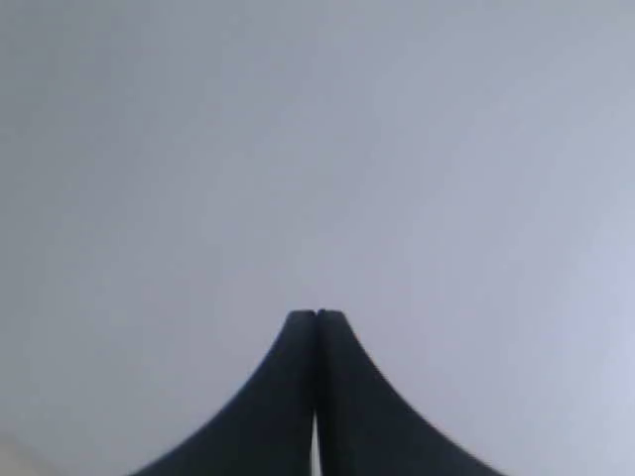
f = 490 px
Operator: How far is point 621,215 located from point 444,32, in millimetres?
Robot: 206 millimetres
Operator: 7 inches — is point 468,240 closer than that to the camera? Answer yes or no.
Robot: no
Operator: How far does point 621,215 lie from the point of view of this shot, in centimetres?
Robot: 39.9 centimetres
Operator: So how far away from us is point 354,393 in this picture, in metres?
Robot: 0.080 metres
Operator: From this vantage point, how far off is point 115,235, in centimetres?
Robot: 43.4 centimetres
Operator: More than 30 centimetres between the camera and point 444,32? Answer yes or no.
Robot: yes
